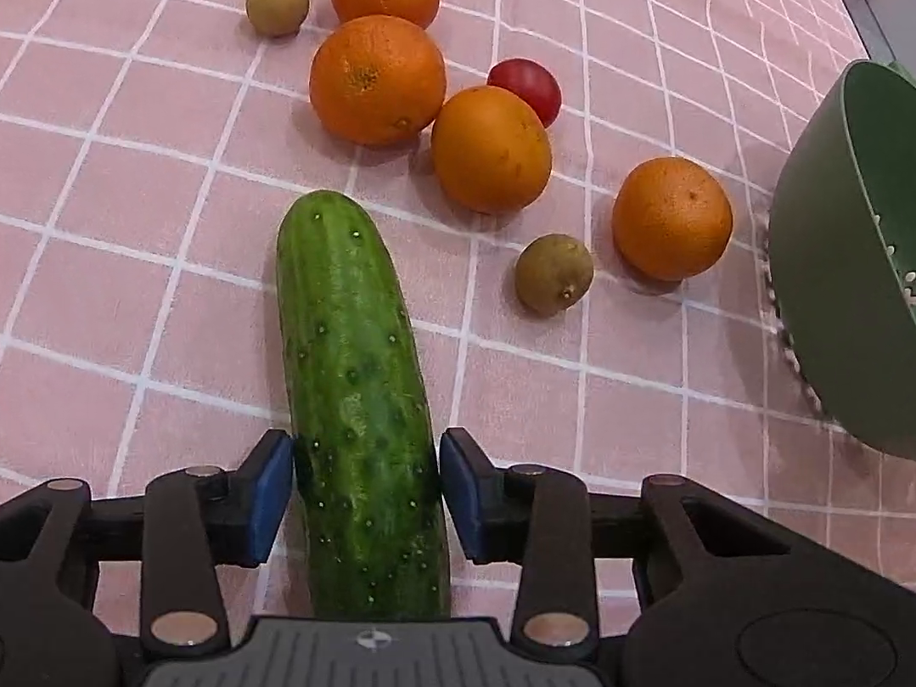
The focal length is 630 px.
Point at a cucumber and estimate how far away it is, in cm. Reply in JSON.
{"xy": [367, 471], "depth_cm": 13.7}
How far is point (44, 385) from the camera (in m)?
0.17
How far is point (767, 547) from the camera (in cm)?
7.2
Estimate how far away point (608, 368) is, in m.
0.21
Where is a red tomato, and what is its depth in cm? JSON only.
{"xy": [531, 81], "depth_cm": 22.5}
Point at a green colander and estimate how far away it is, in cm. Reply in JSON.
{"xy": [880, 195], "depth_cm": 27.4}
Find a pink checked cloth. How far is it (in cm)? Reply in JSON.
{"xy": [55, 227], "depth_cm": 18.6}
